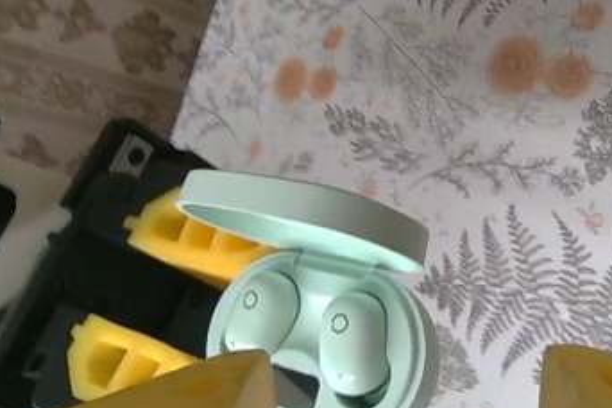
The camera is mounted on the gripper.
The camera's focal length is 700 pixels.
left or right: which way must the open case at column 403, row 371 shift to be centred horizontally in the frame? left
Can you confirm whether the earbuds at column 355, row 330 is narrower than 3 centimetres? yes
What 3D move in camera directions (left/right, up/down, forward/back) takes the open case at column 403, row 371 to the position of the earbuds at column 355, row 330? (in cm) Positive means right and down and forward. -1.0, -0.8, 0.2
